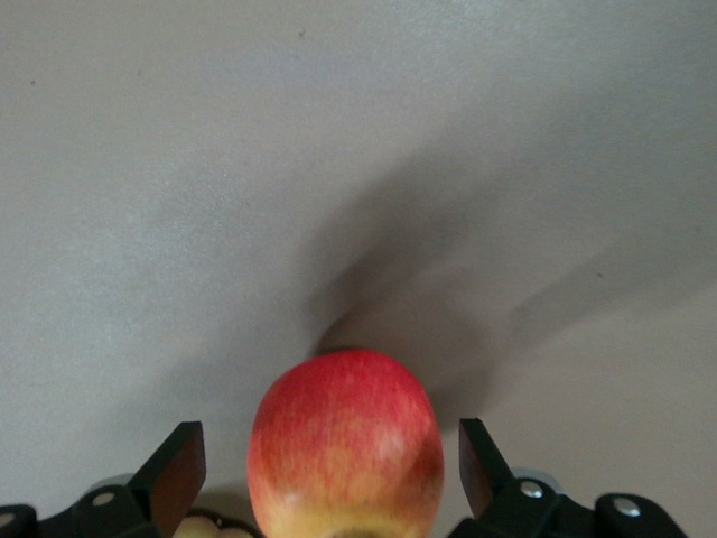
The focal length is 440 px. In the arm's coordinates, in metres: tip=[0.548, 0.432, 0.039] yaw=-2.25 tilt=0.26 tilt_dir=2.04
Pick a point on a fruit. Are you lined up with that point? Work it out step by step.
Fruit: pixel (344, 462)
Spot straight below the gripper: (332, 428)
Offset right in the image ~ 0.008 m
Offset up in the image ~ 0.009 m (as if seen from straight overhead; perspective puts the point's pixel below the landing spot)
Image right, in the arm's axes = (cos(yaw), sin(yaw)) = (cos(-2.25), sin(-2.25)) = (-0.628, -0.778)
Image up, in the arm's axes = (-sin(yaw), cos(yaw)) = (0.778, -0.628)
Move = offset right * image right + offset up * image up = 0.008 * (-0.628, -0.778) + 0.009 * (0.778, -0.628) = (0.002, -0.012) m
Target = tip + move = (0.548, 0.432) + (0.002, -0.012) = (0.550, 0.420) m
Length of the move = sqrt(0.002**2 + (-0.012)**2) = 0.012 m
Lined up (within 0.02 m)? 0.012 < 0.02, so yes
